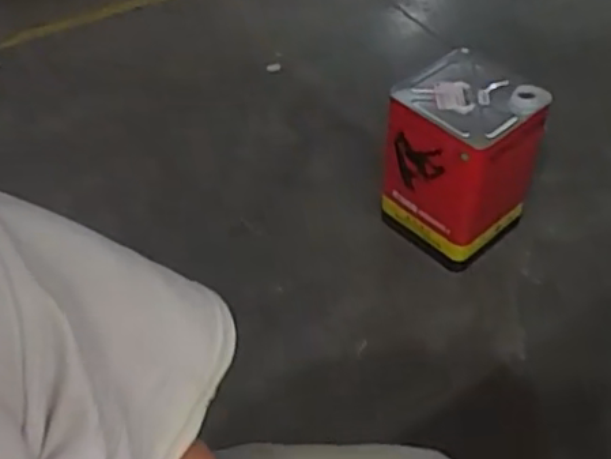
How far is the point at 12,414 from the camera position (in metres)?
0.25

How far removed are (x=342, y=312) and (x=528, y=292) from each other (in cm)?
37.9

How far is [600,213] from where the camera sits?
1.68m

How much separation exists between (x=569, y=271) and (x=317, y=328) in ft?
1.73

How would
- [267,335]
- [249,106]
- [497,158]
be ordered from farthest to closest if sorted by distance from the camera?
1. [249,106]
2. [267,335]
3. [497,158]

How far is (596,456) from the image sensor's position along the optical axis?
1.30m

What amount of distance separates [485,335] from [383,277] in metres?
0.25

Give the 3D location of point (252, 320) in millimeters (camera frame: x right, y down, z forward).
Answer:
(-107, 186, 1628)

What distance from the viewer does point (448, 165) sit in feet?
4.74

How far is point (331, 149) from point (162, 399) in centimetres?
155.6

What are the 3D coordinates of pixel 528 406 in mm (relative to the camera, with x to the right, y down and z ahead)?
(398, 316, 1380)

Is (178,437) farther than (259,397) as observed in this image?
No

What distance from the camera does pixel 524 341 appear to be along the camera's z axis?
1453 mm

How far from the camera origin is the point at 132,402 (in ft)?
1.21

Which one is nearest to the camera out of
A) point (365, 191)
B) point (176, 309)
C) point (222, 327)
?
point (176, 309)

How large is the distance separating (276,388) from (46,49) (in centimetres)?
112.1

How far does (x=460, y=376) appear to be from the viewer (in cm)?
145.1

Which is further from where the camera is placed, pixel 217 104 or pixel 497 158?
pixel 217 104

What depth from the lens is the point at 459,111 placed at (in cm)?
144.2

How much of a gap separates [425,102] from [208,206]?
2.086ft

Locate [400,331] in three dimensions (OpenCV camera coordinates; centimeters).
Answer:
(18.6, 19.9, 152.8)

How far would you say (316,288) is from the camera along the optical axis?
1634 mm
